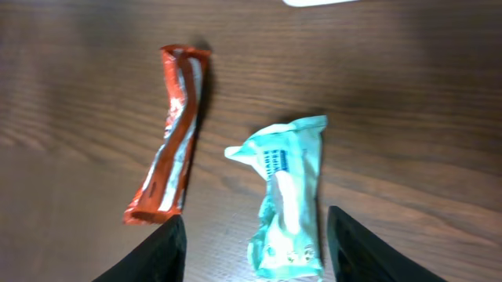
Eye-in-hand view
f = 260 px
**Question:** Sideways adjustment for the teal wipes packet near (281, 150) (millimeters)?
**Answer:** right: 23

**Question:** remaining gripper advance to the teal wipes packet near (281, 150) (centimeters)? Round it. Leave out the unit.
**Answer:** 10

